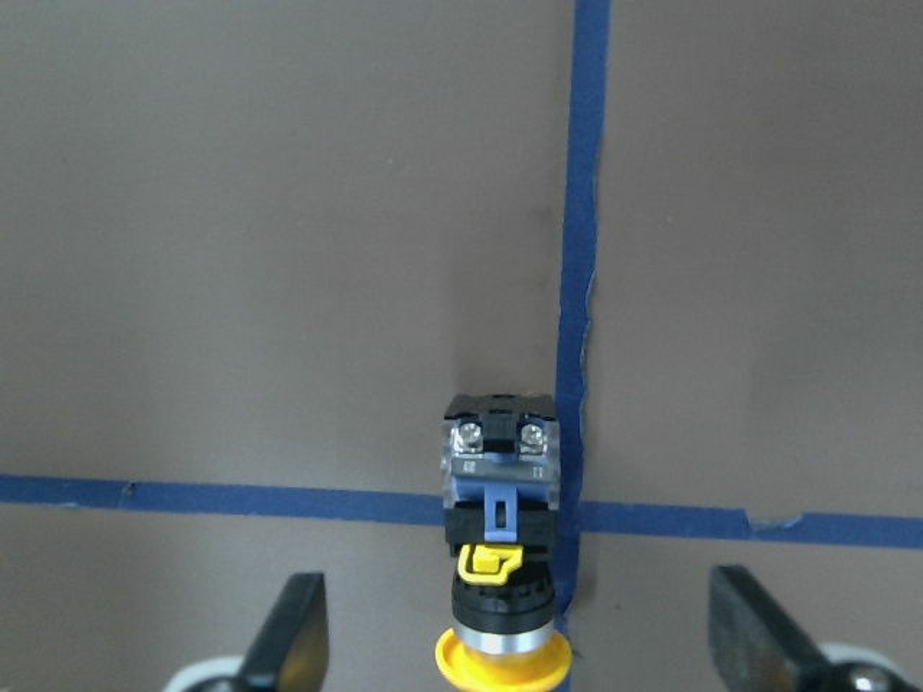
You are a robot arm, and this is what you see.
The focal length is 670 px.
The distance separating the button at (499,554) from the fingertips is 13 mm.
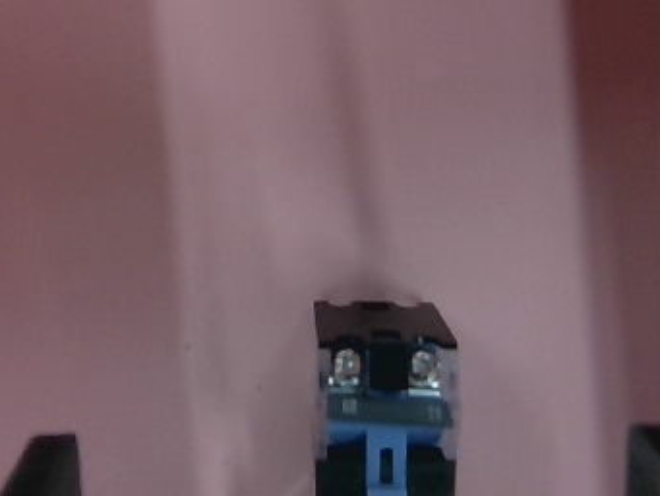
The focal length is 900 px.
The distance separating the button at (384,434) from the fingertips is 27 mm.
